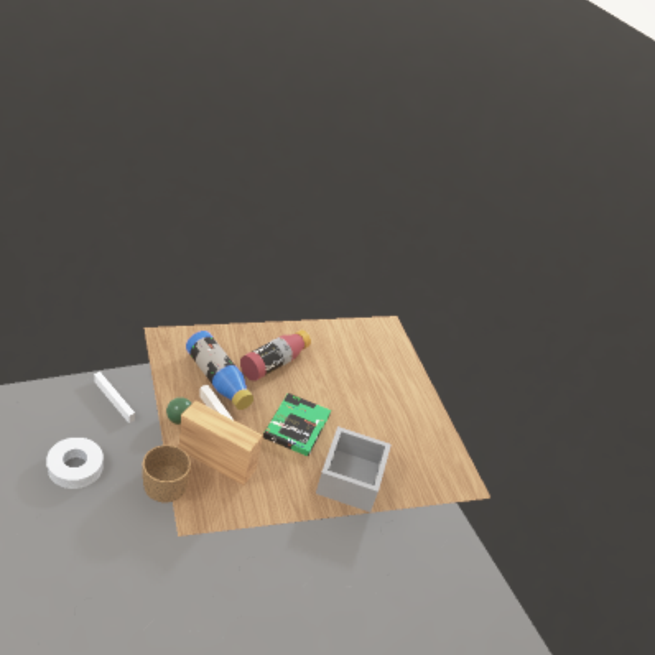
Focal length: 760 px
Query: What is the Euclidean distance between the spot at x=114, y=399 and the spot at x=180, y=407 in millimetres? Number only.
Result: 102
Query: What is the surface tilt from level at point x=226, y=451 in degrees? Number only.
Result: 90
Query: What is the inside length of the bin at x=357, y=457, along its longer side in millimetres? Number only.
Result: 75
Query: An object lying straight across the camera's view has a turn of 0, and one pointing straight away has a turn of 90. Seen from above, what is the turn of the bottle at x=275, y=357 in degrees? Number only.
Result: 46
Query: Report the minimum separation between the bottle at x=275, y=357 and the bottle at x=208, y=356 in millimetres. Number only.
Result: 17
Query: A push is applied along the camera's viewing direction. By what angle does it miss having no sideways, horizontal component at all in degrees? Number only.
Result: 50
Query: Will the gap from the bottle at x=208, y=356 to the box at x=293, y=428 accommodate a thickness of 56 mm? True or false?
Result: False.
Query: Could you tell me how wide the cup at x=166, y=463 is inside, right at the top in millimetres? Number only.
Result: 57
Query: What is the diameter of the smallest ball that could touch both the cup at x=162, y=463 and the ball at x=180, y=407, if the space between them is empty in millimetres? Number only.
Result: 68
